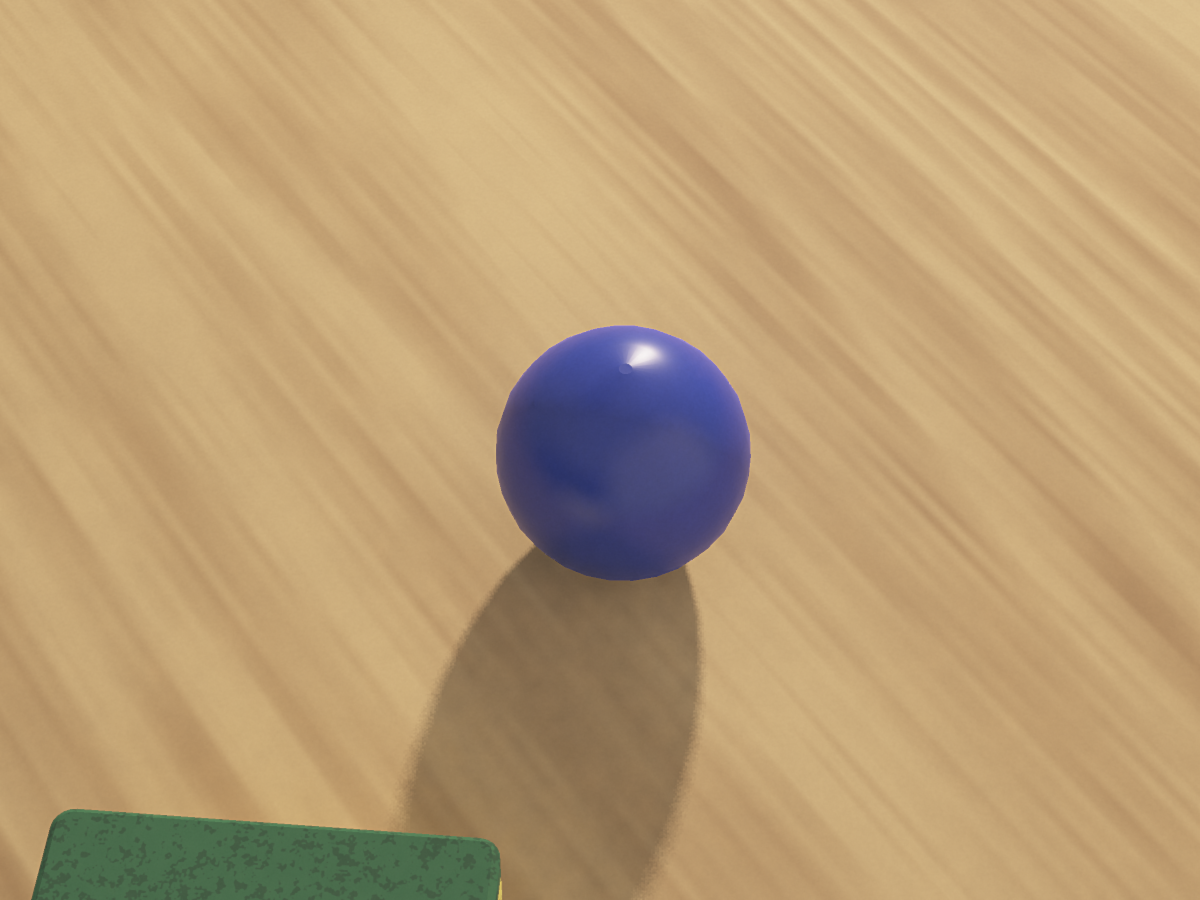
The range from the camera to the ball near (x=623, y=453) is 333 mm.
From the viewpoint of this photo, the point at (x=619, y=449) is 333 mm away.
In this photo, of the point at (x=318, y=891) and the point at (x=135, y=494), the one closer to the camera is the point at (x=318, y=891).
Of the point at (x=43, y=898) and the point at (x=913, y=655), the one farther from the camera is the point at (x=913, y=655).
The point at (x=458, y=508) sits 371 mm from the camera.
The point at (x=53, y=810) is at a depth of 334 mm.
